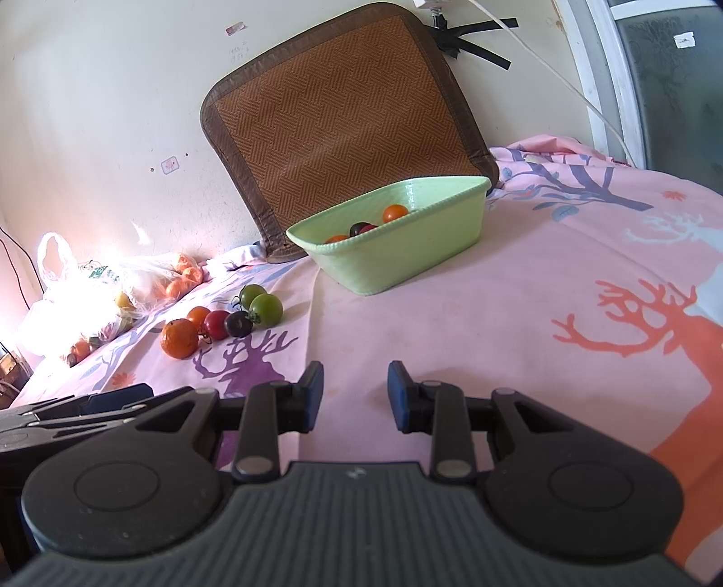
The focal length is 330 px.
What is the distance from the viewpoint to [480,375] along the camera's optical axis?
15.5cm

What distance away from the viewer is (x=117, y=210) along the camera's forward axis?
20.46 inches

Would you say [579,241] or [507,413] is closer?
[507,413]

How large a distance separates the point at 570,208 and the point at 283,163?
400 millimetres

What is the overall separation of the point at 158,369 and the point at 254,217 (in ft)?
1.039

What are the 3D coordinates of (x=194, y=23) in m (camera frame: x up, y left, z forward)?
(0.443, 0.264, 0.380)

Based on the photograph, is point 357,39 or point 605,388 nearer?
point 605,388

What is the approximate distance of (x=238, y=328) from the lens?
0.273 metres

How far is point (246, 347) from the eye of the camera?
260 millimetres

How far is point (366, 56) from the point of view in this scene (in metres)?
0.408

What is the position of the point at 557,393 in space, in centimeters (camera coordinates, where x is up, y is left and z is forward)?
(-4.6, -9.2, 12.6)

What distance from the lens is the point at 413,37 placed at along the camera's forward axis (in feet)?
1.284

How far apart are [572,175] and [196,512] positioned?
1.551 ft

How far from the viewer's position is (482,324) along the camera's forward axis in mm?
187

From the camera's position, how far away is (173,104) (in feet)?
1.458

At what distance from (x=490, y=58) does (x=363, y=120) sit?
242 mm

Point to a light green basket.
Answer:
(407,258)

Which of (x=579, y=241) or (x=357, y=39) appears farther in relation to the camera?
(x=357, y=39)
